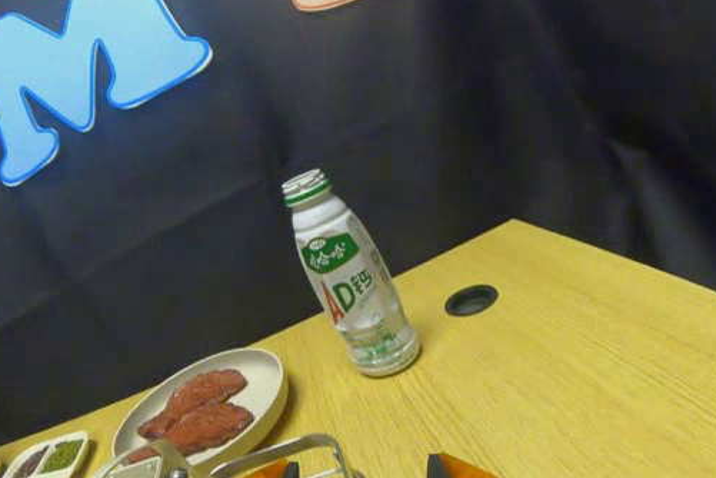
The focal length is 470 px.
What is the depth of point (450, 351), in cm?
41.2
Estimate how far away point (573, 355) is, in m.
0.330
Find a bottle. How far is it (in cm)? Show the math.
Pixel: (349, 276)
Opposite edges: (315, 290), (380, 257)
Span in the image = √((380 - 315)² + (290 - 257)²) = 73 px
True span ≈ 6.2 cm
Depth = focal length × true span / span in the image = 470 × 6.2 / 73 = 39.9 cm
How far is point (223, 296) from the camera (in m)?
0.620
